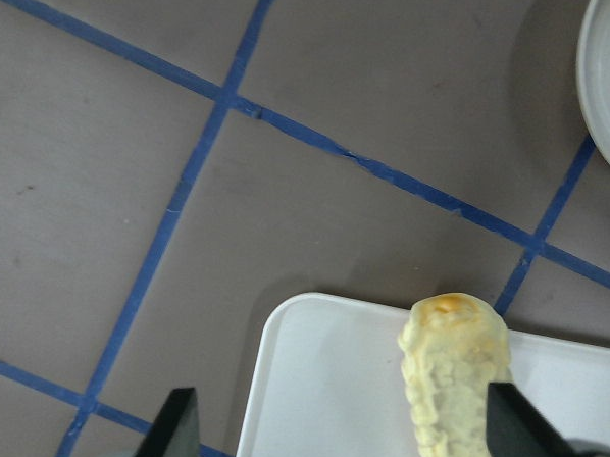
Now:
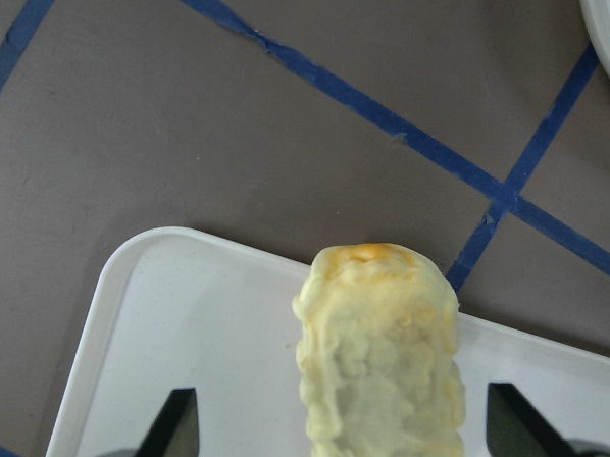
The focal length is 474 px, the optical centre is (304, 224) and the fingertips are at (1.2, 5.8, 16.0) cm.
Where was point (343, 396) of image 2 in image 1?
[438, 398]
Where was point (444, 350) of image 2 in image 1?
[501, 364]
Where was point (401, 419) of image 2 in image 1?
[476, 409]
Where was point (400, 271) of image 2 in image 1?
[469, 317]
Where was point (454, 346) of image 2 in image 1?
[507, 360]
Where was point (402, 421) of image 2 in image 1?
[476, 410]
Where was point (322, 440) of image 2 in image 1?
[425, 426]
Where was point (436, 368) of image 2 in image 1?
[497, 376]
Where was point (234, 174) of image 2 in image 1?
[342, 251]
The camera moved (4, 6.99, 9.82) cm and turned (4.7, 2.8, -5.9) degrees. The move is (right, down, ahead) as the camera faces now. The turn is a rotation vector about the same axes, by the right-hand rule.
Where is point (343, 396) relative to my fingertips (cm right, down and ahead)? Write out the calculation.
In image 1: (438, 398)
Lens distortion: small
With the camera's turn undone = (438, 398) rotated by (-4.7, -2.8, 5.9) degrees = (397, 453)
Disparity in y = 453 − 396 = 57 px
Pixels from centre = 453 − 224 = 229 px
Depth = (focal length × move down − pixels from centre × move ahead) / disparity = (474 × 6.99 − 229 × 9.82) / 57 = (3313.26 − 2248.78) / 57 = 1064.48 / 57 = 18.7 cm
Right of the camera = (x − centre x) × depth / focal length = (343 − 304) × 18.7 / 474 = 1.5 cm
Down from the camera = (y − centre y) × depth / focal length = (396 − 224) × 18.7 / 474 = 6.8 cm
From the fingertips = (right, down, depth) − fingertips = (1.5, 6.8, 18.7) − (1.2, 5.8, 16.0) = (0.3, 1.0, 2.7) cm
Would closing now pinch that exact spot? no
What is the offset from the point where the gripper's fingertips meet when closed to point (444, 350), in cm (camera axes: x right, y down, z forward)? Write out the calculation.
In image 1: (501, 364)
Lens distortion: small
With the camera's turn undone = (501, 364) rotated by (-4.7, -2.8, 5.9) degrees = (462, 423)
Disparity in y = 423 − 350 = 73 px
Pixels from centre = 423 − 224 = 199 px
Depth = (focal length × move down − pixels from centre × move ahead) / disparity = (474 × 6.99 − 199 × 9.82) / 73 = (3313.26 − 1954.18) / 73 = 1359.08 / 73 = 18.6 cm
Right of the camera = (x − centre x) × depth / focal length = (444 − 304) × 18.6 / 474 = 5.5 cm
Down from the camera = (y − centre y) × depth / focal length = (350 − 224) × 18.6 / 474 = 4.9 cm
From the fingertips = (right, down, depth) − fingertips = (5.5, 4.9, 18.6) − (1.2, 5.8, 16.0) = (4.3, -0.9, 2.6) cm
Would closing now pinch that exact spot? no
